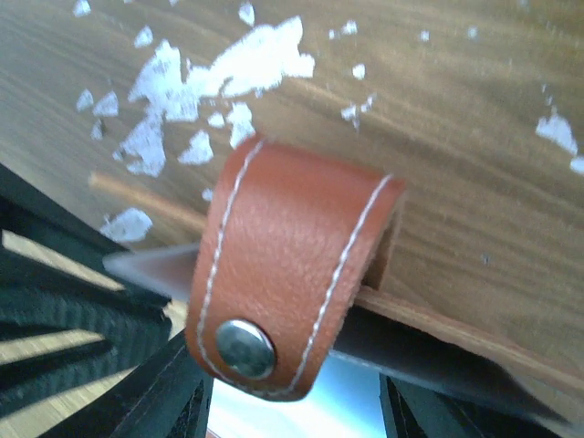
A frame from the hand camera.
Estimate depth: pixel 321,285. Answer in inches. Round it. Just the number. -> 2
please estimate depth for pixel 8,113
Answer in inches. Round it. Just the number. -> 8
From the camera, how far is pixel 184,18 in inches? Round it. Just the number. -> 6
